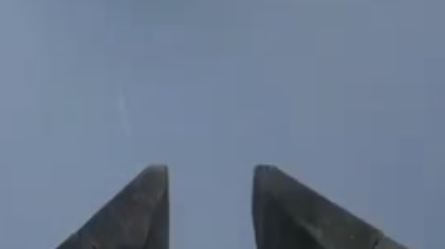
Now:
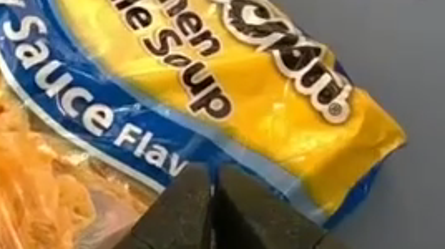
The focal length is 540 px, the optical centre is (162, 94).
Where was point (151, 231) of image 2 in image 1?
on the gripper
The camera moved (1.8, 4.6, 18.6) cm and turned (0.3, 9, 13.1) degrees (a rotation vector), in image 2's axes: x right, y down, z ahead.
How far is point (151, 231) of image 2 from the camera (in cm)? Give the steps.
Match in image 1: it moves with the camera, so can't triangulate
Depth by eye ≈ 7.5 cm
